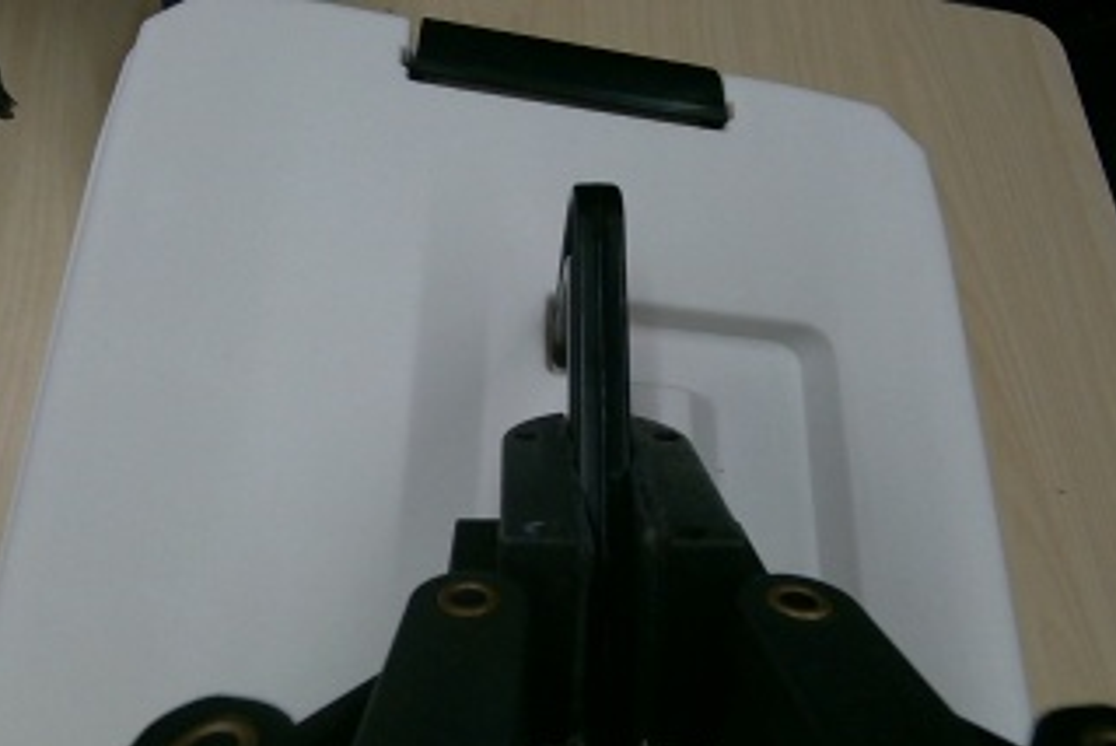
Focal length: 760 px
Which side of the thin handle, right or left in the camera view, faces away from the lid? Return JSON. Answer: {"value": "right"}
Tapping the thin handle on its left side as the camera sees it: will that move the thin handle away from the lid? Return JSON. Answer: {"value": "yes"}
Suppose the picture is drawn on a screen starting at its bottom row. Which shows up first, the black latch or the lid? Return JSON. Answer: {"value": "the lid"}
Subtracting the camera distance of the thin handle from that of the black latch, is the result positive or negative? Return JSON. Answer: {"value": "positive"}
